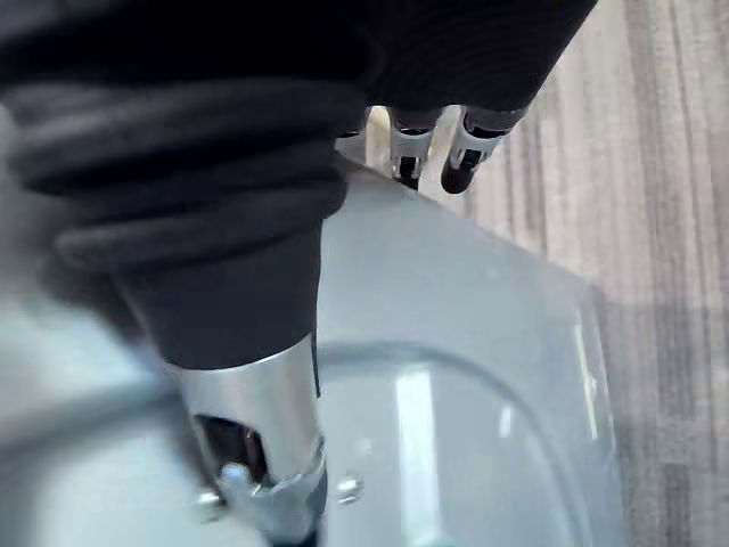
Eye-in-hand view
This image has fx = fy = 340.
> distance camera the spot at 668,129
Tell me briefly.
Roughly 349 millimetres.
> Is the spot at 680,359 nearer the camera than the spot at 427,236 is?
No.
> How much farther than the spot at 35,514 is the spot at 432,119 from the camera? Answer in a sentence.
Depth difference is 52 millimetres.
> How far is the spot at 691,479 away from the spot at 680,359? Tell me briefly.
Best guess: 118 millimetres.
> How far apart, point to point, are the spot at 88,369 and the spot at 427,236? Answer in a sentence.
That's roughly 120 millimetres.
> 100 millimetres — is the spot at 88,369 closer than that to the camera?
Yes.
